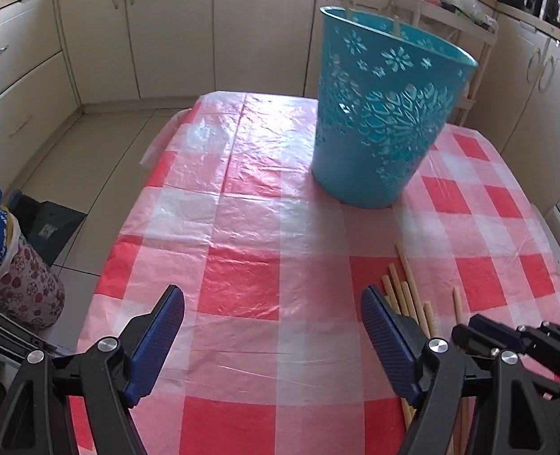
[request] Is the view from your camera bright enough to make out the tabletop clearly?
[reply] Yes, it's well lit.
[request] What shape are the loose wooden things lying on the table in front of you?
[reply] They are long, thin, straight sticks.
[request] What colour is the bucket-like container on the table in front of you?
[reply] It is teal with pale flower patterns.
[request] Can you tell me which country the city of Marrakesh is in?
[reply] Marrakesh is in Morocco.
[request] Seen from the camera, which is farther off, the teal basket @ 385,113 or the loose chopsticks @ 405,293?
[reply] The loose chopsticks
